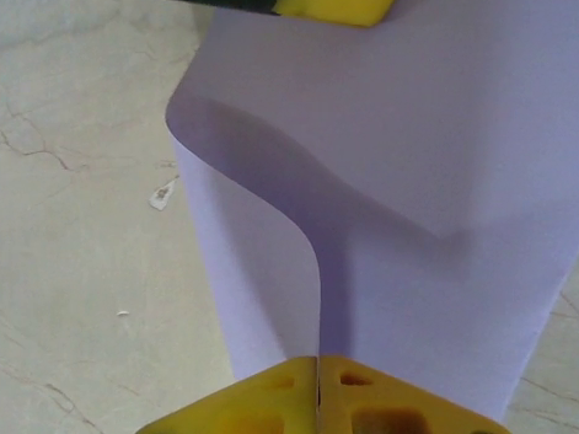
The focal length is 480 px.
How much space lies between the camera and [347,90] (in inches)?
3.59

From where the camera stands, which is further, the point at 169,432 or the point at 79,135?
the point at 79,135

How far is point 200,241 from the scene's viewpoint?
123 millimetres

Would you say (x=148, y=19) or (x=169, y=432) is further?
(x=148, y=19)

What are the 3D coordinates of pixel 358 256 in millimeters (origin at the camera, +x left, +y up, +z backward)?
(-13, -7, -91)

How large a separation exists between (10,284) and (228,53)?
10.9cm

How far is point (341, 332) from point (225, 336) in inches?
1.49

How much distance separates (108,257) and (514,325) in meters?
0.106

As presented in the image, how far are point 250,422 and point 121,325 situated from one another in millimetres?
75

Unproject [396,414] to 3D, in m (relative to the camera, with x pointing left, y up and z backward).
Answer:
(-0.016, -0.029, -0.072)

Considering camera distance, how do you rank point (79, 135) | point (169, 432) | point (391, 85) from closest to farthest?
point (169, 432) → point (391, 85) → point (79, 135)

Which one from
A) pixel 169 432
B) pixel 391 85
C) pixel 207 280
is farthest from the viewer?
pixel 207 280

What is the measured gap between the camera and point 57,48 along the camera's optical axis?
0.482 feet

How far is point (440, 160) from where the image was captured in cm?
8.4

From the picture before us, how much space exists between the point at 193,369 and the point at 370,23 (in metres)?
0.092

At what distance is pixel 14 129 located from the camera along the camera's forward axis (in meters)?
0.156

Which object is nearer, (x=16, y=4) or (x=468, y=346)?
(x=468, y=346)

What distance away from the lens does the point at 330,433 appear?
65 mm

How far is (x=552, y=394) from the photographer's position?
0.289 feet

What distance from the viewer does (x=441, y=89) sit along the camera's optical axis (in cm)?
8.4

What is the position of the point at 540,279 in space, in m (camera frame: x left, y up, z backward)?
(-0.044, -0.011, -0.082)

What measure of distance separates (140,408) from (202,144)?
0.076 m

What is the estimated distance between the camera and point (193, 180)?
0.115 metres
